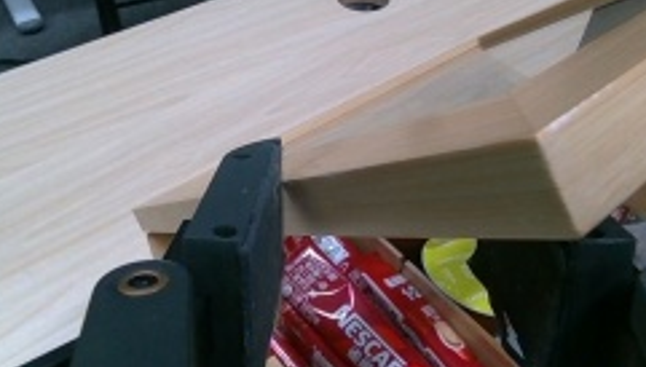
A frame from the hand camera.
The camera is separated from the lid at pixel (574, 124) by 6.6cm.
The camera is separated from the point at (558, 121) by 6.5cm.
The camera is separated from the point at (612, 330) by 7.8cm.
The camera is separated from the point at (140, 62) by 47.2cm.
The camera is separated from the point at (352, 309) by 22.5cm.
The camera is separated from the point at (499, 360) by 21.9cm.
